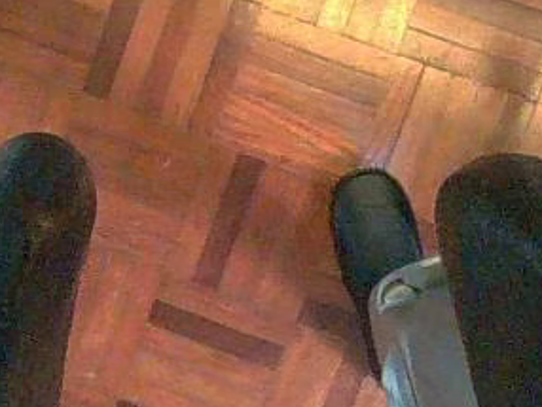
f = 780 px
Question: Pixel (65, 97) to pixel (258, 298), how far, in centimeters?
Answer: 23

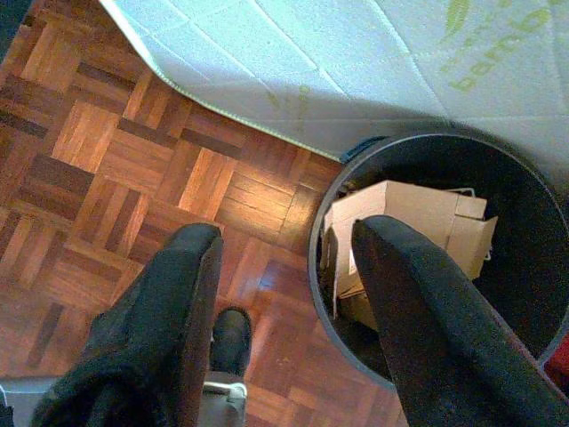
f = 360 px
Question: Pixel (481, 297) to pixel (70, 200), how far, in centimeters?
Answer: 76

